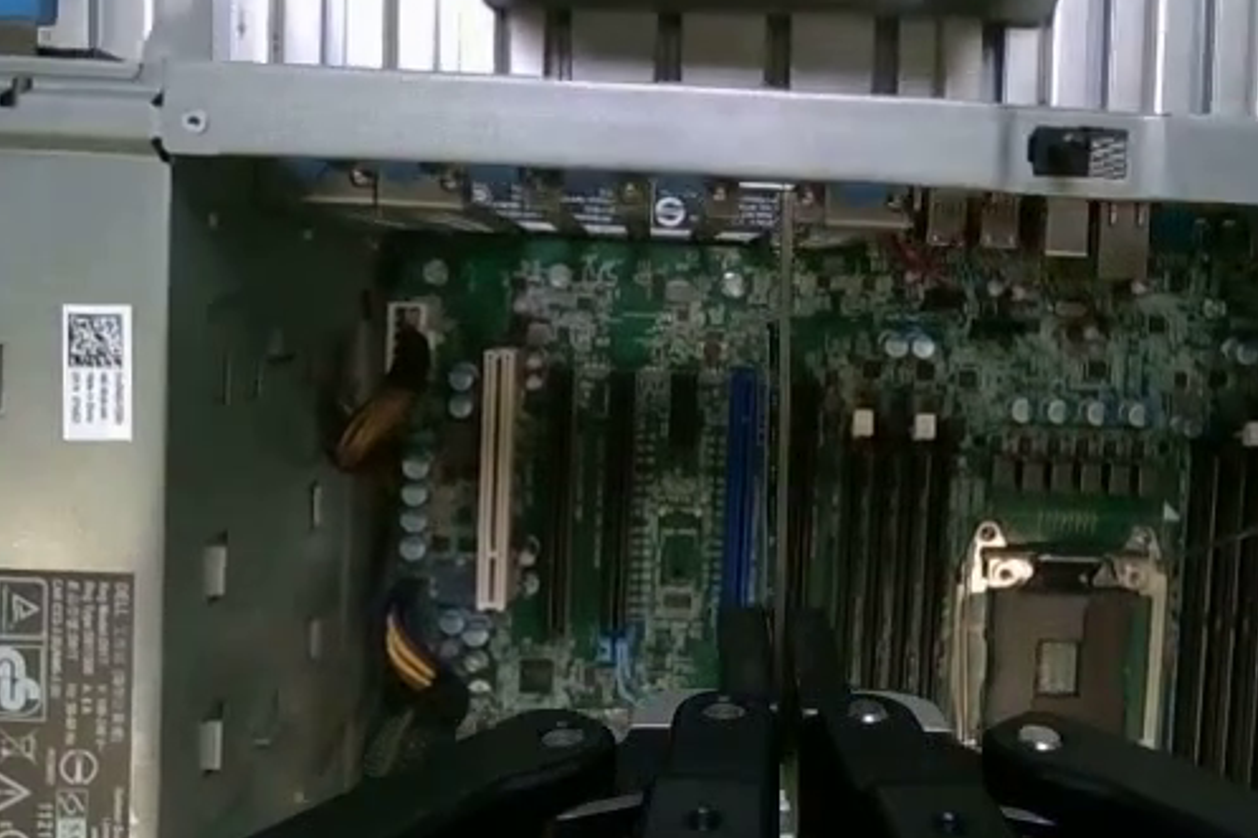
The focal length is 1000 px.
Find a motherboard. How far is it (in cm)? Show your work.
Position in the image: (1011, 381)
Edge pixels: (401, 459), (1188, 471)
Apparent span = sqrt((1188 - 401)^2 + (471 - 459)^2) = 787 px
Physical span: about 27.2 cm
Distance = focal length * physical span / apparent span = 1000 * 27.2 / 787 = 34.6 cm
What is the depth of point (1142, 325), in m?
0.348
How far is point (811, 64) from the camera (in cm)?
36.1
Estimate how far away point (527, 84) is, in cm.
18.5
